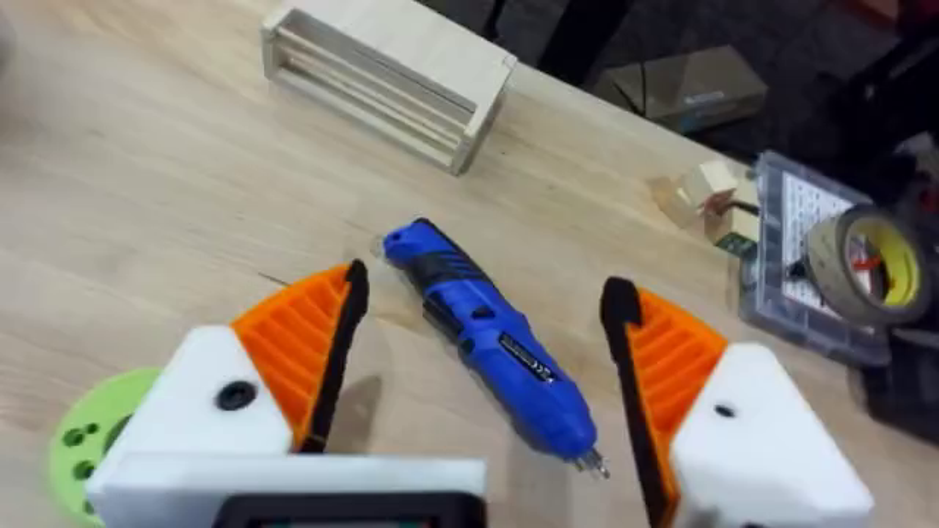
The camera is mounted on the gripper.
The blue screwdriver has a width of 4.9 cm.
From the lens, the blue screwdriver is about 36.4 cm away.
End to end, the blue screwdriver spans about 22.2 cm.
